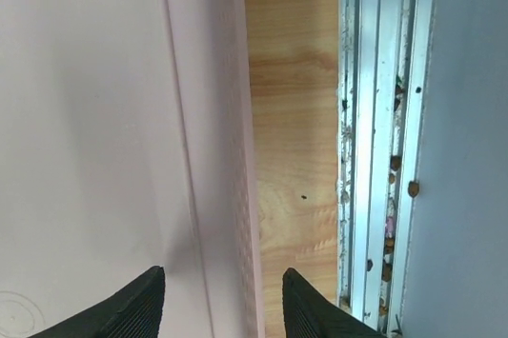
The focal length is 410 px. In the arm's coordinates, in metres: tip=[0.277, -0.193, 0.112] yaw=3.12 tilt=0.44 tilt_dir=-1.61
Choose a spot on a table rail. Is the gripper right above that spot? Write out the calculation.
Table rail: at (372, 140)
Going straight down, the gripper lands at: (222, 271)
Gap right in the picture ≈ 0.093 m
Gap up in the picture ≈ 0.018 m
Picture right, in the arm's axes = (cos(yaw), sin(yaw)) = (cos(3.12), sin(3.12)) = (-1.000, 0.022)
Picture up, in the arm's axes = (-sin(yaw), cos(yaw)) = (-0.022, -1.000)
Move = gap right * picture right + gap up * picture up = 0.093 * (-1.000, 0.022) + 0.018 * (-0.022, -1.000) = (-0.093, -0.016) m
Goal = tip + move = (0.277, -0.193) + (-0.093, -0.016) = (0.184, -0.209) m
Distance to move = sqrt((-0.093)^2 + (-0.016)^2) = 0.094 m
Lined up (within 0.02 m)? 0.094 >= 0.02, so no
